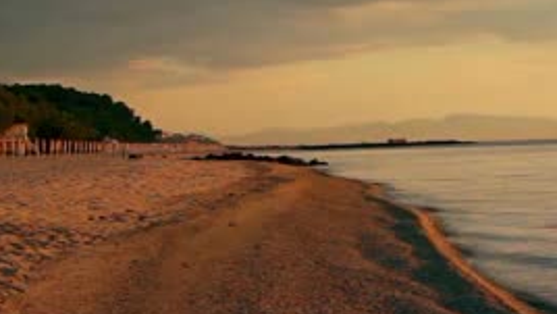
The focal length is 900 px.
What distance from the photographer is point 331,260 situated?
54.8 feet

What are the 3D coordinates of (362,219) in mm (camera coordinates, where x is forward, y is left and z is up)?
(27291, -2555, -1891)

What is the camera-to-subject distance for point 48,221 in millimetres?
20244

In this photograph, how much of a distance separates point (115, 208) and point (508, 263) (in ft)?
36.3

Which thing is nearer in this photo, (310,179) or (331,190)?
(331,190)

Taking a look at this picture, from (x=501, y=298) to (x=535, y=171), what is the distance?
59.1 m

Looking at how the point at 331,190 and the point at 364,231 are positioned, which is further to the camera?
the point at 331,190

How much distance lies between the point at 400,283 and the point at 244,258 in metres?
3.27

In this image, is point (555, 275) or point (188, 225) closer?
point (555, 275)

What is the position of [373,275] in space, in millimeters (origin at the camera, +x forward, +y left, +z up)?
(15061, -1584, -1981)

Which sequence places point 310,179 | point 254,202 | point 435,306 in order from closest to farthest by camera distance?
point 435,306 → point 254,202 → point 310,179

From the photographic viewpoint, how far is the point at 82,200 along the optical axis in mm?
26141

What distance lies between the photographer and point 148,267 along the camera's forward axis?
14.9 meters

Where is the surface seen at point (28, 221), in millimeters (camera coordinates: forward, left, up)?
(19698, 5341, -1380)

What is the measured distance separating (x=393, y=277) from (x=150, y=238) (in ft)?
20.2

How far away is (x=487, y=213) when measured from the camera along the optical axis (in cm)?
3212

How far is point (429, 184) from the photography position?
56978 millimetres

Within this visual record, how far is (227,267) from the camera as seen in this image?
15147 millimetres

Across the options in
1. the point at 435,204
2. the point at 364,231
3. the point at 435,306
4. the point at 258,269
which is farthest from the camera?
the point at 435,204

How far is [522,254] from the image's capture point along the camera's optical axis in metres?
20.0

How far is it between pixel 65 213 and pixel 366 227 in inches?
310

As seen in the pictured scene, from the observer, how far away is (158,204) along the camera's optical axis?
27456 mm

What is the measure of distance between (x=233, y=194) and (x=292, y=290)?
71.2 ft
